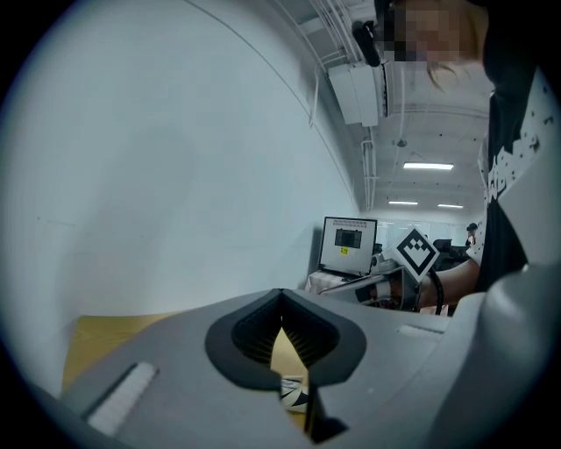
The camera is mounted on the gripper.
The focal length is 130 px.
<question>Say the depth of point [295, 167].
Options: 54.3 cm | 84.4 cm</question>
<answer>84.4 cm</answer>
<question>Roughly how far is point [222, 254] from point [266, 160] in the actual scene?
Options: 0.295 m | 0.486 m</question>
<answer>0.486 m</answer>
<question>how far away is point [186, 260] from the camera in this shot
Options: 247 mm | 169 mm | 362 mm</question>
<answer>362 mm</answer>
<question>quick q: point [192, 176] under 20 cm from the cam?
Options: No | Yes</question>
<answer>No</answer>
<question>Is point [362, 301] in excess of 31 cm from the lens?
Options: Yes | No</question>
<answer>No</answer>
